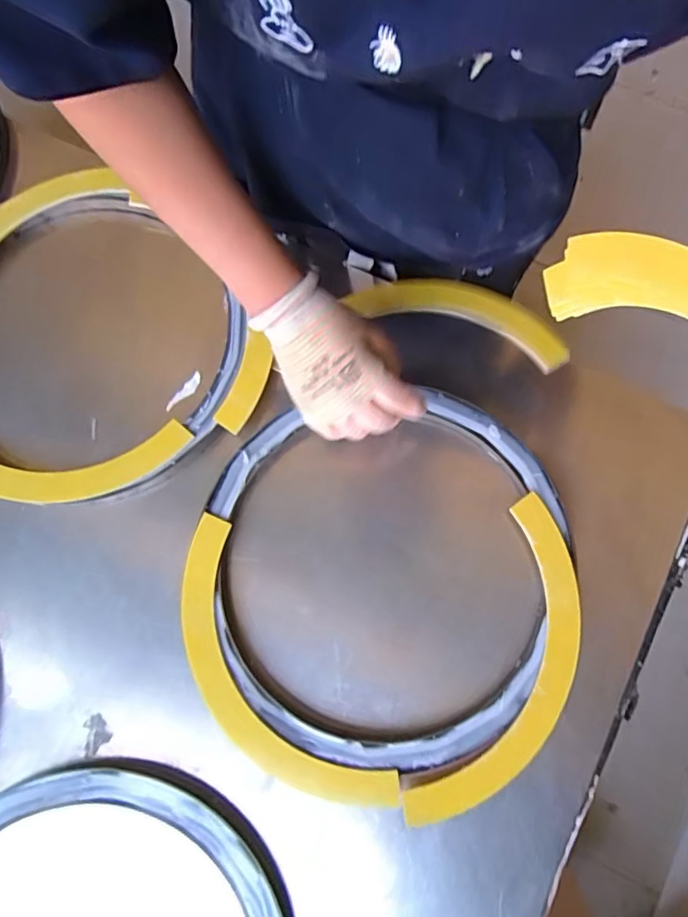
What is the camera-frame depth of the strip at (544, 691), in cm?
46.0
